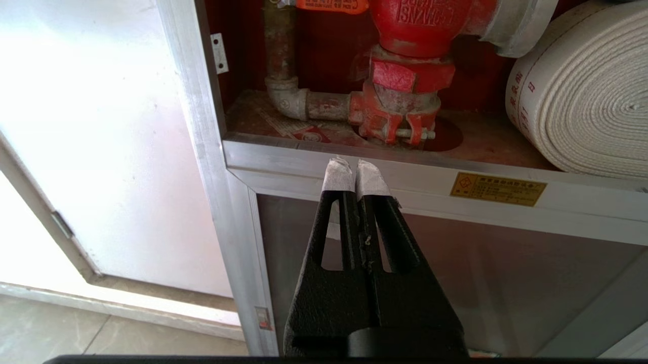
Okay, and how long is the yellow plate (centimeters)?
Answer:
9.1cm
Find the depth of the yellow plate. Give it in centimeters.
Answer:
35.2cm
